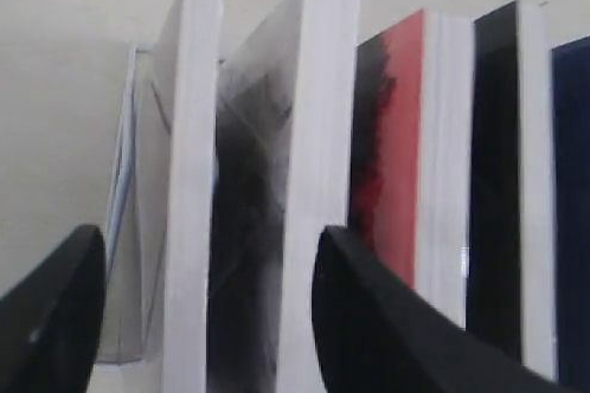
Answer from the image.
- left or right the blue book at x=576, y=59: right
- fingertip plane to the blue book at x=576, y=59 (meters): 0.090
